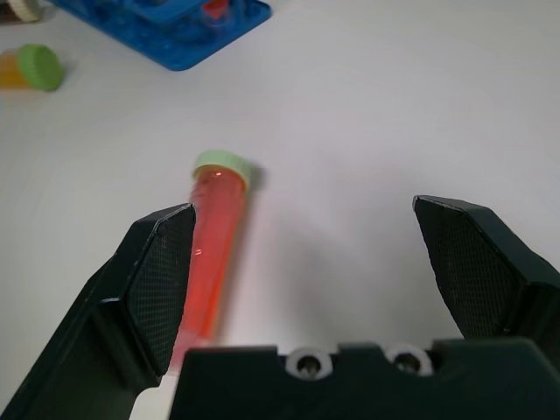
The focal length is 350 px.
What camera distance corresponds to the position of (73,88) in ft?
0.936

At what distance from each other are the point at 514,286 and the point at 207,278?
136mm

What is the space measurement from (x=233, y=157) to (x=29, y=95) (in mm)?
207

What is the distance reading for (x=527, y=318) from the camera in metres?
0.061

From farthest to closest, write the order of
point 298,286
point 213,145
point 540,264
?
point 213,145 → point 298,286 → point 540,264

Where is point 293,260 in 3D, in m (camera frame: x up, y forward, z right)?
(-0.027, 0.183, 0.009)

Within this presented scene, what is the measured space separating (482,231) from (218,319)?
0.132 metres

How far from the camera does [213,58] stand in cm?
29.1

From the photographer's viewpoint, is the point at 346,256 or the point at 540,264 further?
the point at 346,256

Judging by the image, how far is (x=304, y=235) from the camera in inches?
7.50

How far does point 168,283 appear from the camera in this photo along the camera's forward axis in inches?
3.03

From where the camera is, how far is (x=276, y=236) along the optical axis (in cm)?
19.1

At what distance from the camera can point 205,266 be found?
174 millimetres

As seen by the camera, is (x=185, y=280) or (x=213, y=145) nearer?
(x=185, y=280)

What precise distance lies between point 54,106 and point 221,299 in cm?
22.0

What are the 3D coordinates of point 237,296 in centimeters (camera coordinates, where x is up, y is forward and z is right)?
(-4.4, 17.5, -1.9)

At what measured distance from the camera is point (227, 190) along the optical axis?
0.646 ft

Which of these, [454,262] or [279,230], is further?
[279,230]

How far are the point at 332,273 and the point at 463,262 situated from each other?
4.05 inches

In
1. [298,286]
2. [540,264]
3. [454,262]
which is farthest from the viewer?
[298,286]

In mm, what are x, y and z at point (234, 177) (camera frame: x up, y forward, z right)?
(19, 202, -24)

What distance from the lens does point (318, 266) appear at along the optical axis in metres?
0.180

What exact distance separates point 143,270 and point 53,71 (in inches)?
11.97
